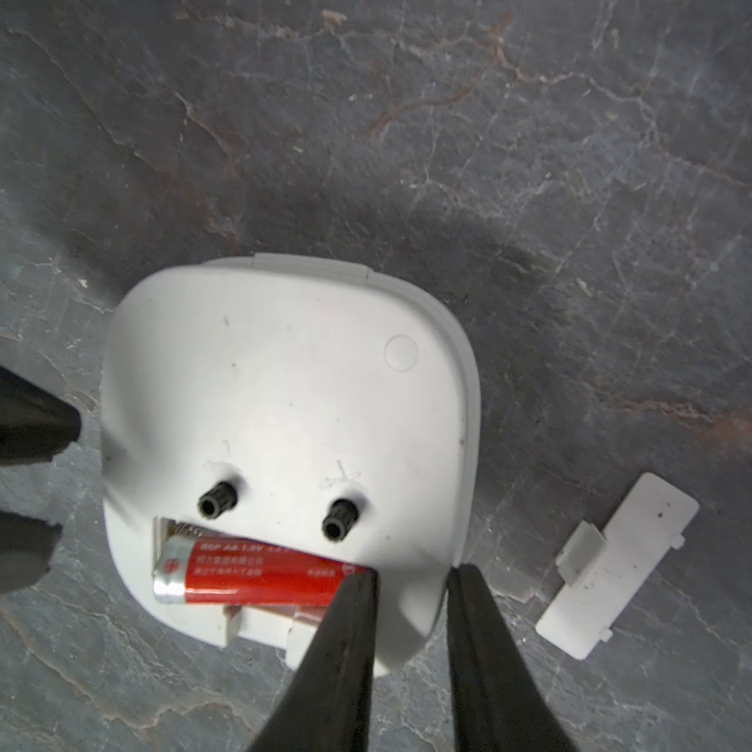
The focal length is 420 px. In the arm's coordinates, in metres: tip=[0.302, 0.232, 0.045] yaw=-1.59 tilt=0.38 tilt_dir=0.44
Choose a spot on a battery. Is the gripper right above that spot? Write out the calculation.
Battery: pixel (208, 570)
Where the gripper would land: (413, 604)
Offset right in the picture ≈ -0.047 m
Offset up in the picture ≈ 0.006 m
Picture right, in the arm's axes = (cos(yaw), sin(yaw)) = (cos(-1.59), sin(-1.59)) = (-0.019, -1.000)
Picture up, in the arm's axes = (-sin(yaw), cos(yaw)) = (1.000, -0.019)
Move = offset right × picture right + offset up × picture up = -0.047 × (-0.019, -1.000) + 0.006 × (1.000, -0.019) = (0.007, 0.047) m
Target = tip + move = (0.302, 0.232) + (0.007, 0.047) = (0.309, 0.279) m
Length of the move = √(0.007² + 0.047²) = 0.048 m
Lined up (within 0.02 m)? 0.048 ≥ 0.02, so no
